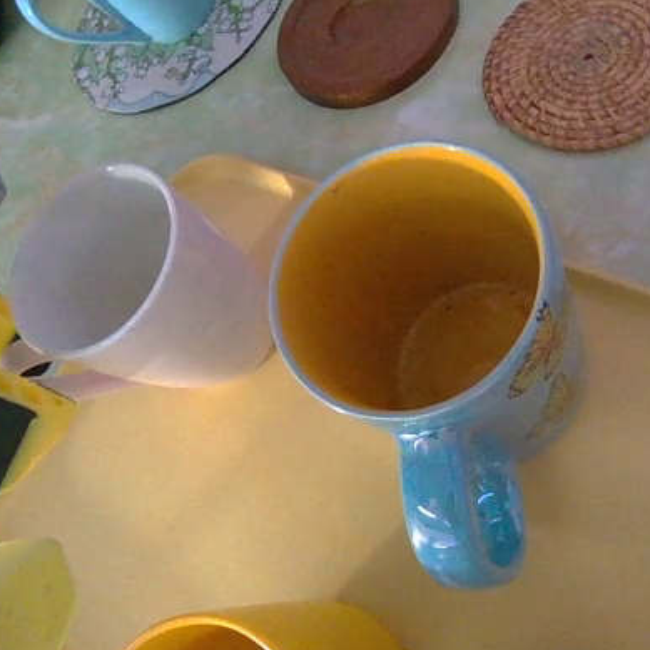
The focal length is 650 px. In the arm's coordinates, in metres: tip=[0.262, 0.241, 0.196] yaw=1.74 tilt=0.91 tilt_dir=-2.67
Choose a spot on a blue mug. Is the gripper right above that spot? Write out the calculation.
Blue mug: at (418, 308)
Going straight down, the gripper lands at: (565, 580)
Offset right in the image ≈ -0.047 m
Offset up in the image ≈ 0.113 m
Image right, in the arm's axes = (cos(yaw), sin(yaw)) = (cos(1.74), sin(1.74)) = (-0.168, 0.986)
Image up, in the arm's axes = (-sin(yaw), cos(yaw)) = (-0.986, -0.168)
Move = offset right × image right + offset up × image up = -0.047 × (-0.168, 0.986) + 0.113 × (-0.986, -0.168) = (-0.104, -0.065) m
Goal = tip + move = (0.262, 0.241) + (-0.104, -0.065) = (0.158, 0.176) m
Length of the move = √((-0.104)² + (-0.065)²) = 0.123 m
Lined up (within 0.02 m)? 0.123 ≥ 0.02, so no
